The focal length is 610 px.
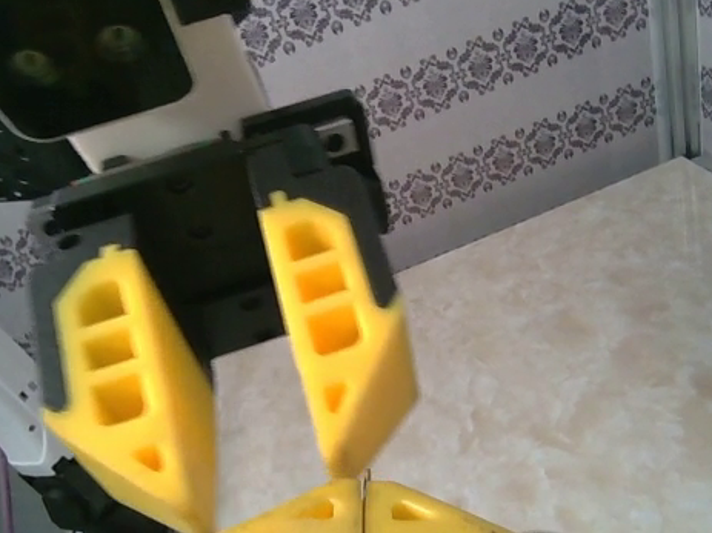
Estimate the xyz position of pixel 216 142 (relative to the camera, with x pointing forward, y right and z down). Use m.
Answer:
(0.171, -0.039, -0.035)

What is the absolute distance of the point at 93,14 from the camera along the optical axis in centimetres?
11.8

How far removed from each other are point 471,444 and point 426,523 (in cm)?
49.8

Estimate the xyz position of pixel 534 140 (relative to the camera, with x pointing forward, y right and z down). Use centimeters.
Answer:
(81.2, 23.9, -16.8)

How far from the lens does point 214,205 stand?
16.5cm

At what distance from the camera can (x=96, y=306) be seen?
0.140 m

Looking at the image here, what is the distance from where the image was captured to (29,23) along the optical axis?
0.377 feet

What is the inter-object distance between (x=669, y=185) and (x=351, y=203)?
740mm

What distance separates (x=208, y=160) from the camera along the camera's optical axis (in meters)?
0.158

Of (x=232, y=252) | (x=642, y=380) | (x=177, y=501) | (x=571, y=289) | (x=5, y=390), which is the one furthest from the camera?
(x=571, y=289)

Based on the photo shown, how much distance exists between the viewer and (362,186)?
0.146 m

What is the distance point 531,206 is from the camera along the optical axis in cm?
86.2

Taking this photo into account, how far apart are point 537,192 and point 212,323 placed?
74.1 centimetres

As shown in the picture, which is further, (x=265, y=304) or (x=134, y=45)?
(x=265, y=304)

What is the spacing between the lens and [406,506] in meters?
0.081

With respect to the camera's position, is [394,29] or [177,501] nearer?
[177,501]

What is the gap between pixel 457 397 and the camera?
1.965ft

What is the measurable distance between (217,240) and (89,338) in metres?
0.051

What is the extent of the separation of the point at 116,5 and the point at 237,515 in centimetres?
54.6

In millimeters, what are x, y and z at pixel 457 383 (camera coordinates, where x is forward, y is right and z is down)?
(615, 104, 120)

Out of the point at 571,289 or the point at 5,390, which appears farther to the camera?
the point at 571,289

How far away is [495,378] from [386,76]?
38.3 cm

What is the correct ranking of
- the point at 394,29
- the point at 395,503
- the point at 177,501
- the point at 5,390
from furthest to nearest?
the point at 394,29
the point at 5,390
the point at 177,501
the point at 395,503
